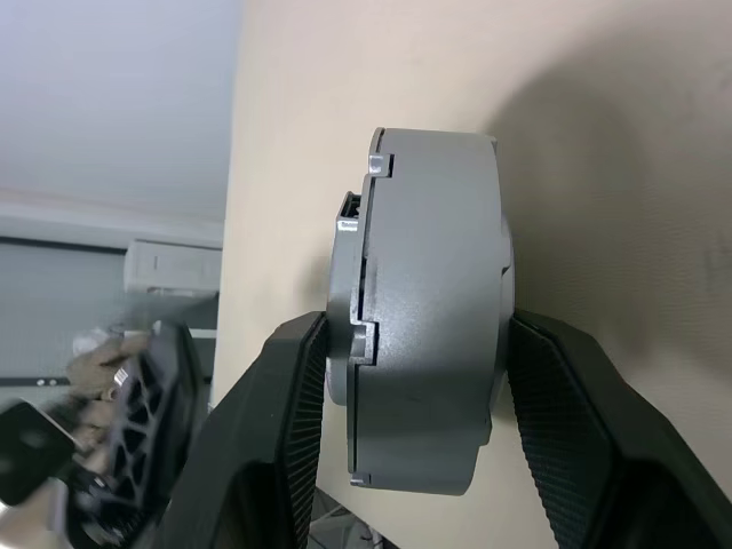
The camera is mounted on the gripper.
**Question:** farther from camera: pixel (142, 365) or the housing at pixel (424, 366)?
**Answer:** pixel (142, 365)

**Question:** farther from camera: pixel (96, 499) or pixel (252, 381)?
**Answer:** pixel (96, 499)

**Question:** farther from camera: pixel (150, 463) or pixel (432, 220)?
**Answer:** pixel (150, 463)

**Question:** Pixel (432, 220) from pixel (475, 360), distance?
**Answer:** roughly 2.8 cm

**Question:** distance pixel (142, 365) and the housing at pixel (424, 366)
**Answer:** roughly 14.0 cm

**Question:** What's the distance to pixel (522, 396) from the camera position?
**Answer:** roughly 8.8 cm

**Question:** What is the distance between the camera and pixel (475, 360)?
**Answer:** roughly 8.3 cm

